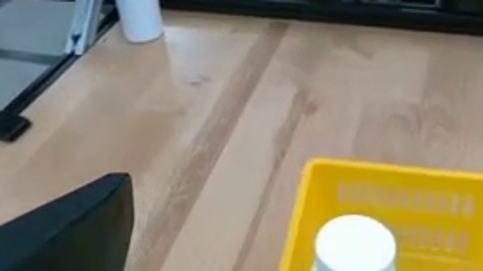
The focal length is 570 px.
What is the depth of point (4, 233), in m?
0.079
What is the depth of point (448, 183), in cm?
31.0
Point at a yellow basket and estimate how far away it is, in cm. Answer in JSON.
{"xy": [450, 215], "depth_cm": 31.8}
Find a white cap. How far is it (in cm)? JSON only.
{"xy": [355, 243], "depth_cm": 25.5}
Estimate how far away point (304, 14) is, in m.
0.588
